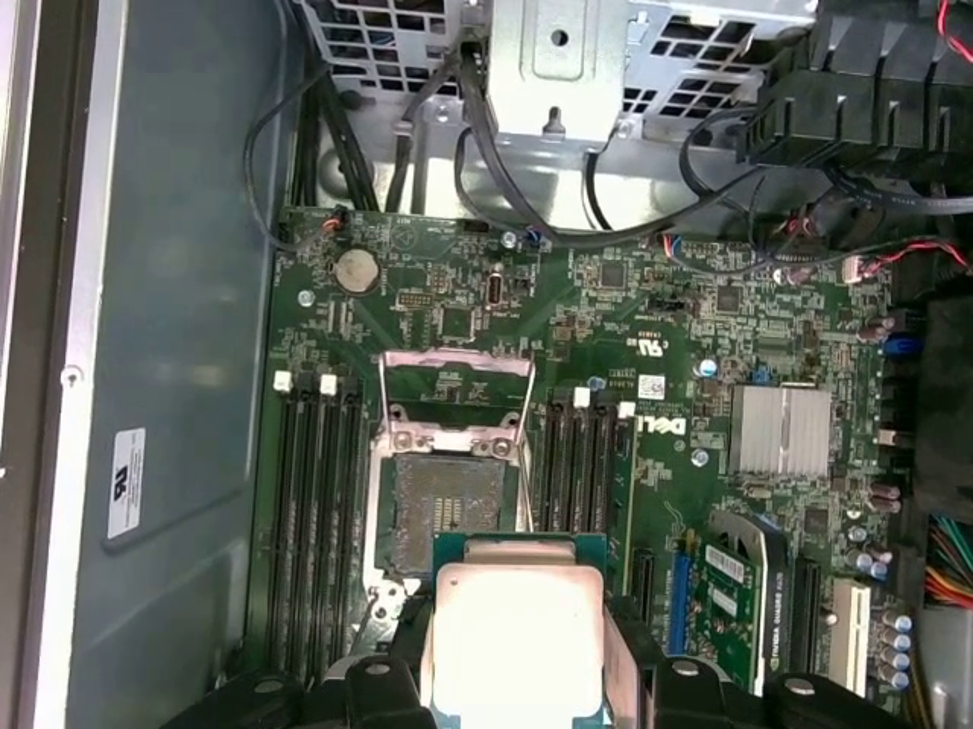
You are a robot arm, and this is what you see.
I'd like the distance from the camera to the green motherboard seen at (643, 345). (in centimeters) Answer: 29.4
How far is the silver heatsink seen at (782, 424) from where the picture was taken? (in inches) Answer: 11.2
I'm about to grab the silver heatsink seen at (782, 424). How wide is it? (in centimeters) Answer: 4.7
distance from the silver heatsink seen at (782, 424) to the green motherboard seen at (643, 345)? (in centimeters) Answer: 7.5
